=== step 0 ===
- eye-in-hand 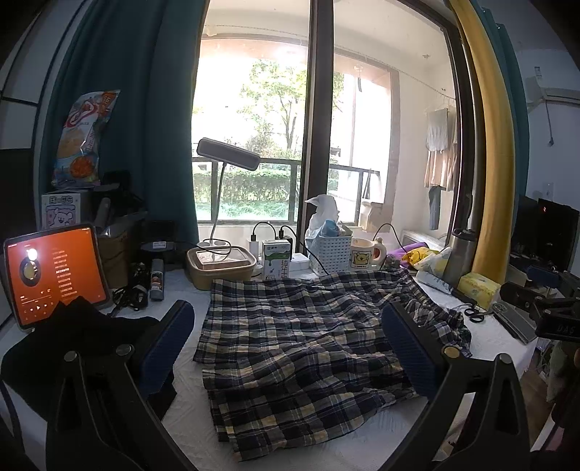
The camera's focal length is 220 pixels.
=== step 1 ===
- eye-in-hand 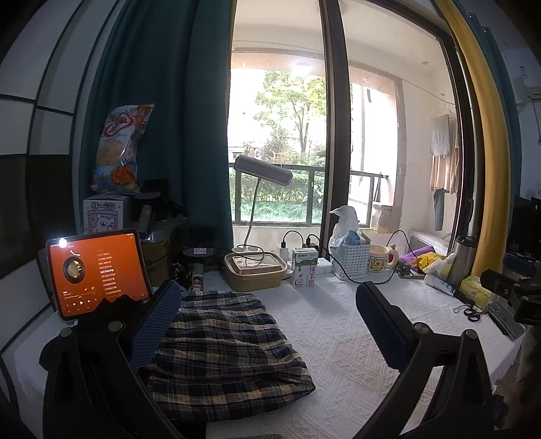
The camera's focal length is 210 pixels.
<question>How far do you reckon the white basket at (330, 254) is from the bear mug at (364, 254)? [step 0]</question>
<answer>0.130 m</answer>
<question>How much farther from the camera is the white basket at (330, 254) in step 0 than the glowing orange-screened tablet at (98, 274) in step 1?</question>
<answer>0.258 m</answer>
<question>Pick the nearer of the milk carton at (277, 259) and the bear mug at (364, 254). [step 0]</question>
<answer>The milk carton</answer>
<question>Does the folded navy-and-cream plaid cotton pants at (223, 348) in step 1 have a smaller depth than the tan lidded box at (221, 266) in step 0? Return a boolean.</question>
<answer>True</answer>
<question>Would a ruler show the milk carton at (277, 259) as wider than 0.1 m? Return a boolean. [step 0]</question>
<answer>False</answer>
